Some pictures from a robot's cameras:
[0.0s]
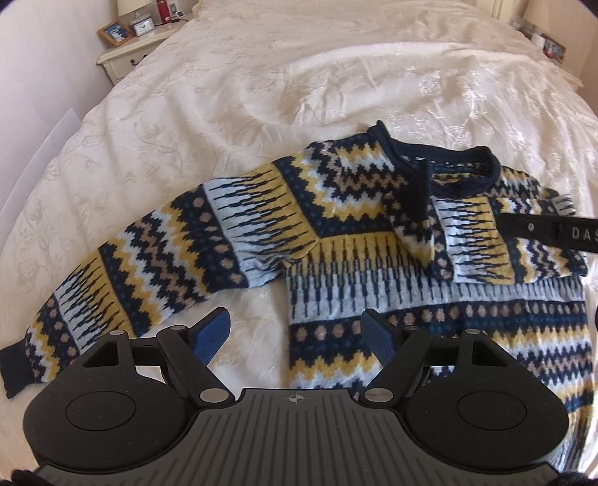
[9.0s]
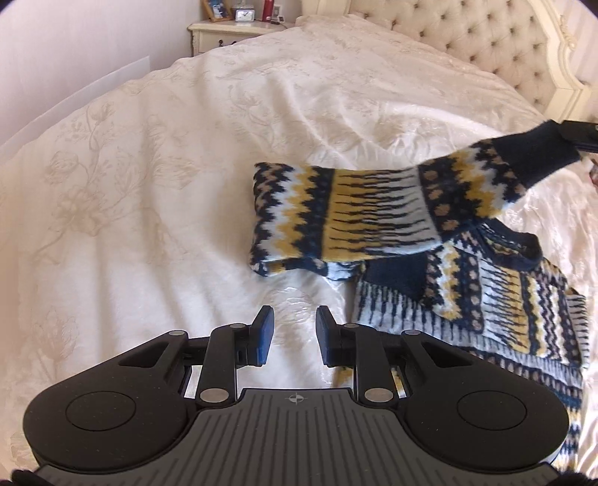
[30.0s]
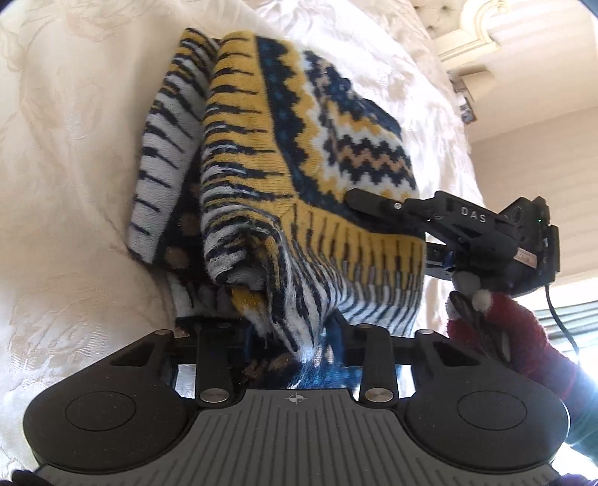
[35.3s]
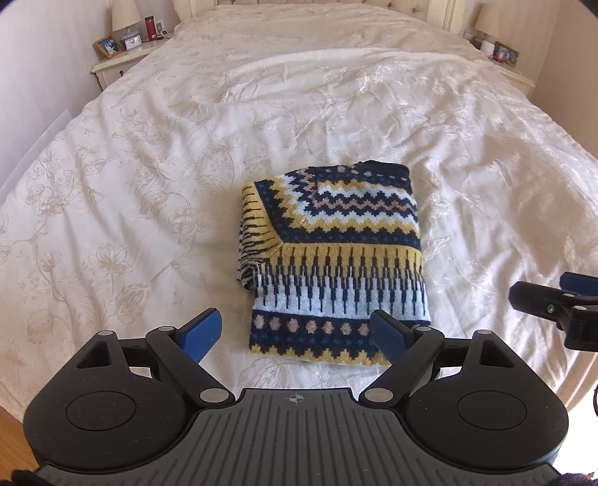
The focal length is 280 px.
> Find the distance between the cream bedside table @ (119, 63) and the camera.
Around 108.3 cm.
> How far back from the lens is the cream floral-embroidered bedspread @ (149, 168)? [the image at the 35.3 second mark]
Around 40.2 cm.
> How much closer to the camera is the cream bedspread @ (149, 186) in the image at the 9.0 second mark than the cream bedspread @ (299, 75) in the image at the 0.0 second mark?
20.4 cm.
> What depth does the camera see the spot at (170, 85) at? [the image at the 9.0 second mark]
Around 37.7 cm.
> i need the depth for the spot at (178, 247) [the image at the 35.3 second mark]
Around 32.7 cm.
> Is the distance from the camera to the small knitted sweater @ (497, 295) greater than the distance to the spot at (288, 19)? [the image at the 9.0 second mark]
No.
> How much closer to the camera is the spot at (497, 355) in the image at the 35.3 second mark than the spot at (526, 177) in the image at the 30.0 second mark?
152.7 cm.
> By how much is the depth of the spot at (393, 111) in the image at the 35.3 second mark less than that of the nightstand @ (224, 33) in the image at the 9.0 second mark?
63.9 cm.
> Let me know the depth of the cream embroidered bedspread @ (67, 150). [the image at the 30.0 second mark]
Around 8.8 cm.
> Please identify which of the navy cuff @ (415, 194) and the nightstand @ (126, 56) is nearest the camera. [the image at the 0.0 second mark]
The navy cuff.
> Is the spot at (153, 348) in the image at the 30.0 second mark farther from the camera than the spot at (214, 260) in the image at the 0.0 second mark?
No.
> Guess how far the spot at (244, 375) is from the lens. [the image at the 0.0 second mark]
Around 22.7 cm.
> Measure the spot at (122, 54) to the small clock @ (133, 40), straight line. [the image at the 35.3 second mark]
Around 10.1 cm.
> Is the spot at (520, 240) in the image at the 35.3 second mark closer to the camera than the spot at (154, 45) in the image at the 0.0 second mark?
Yes.
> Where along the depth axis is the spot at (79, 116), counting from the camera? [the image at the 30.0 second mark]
Around 9.2 cm.
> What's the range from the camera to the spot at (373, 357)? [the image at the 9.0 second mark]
Around 7.8 cm.
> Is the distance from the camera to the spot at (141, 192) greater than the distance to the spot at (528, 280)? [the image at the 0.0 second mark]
Yes.
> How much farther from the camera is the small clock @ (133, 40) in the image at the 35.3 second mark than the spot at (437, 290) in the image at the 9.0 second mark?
82.7 cm.
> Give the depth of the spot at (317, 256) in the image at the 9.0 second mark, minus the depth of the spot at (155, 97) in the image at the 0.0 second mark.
-20.6 cm.
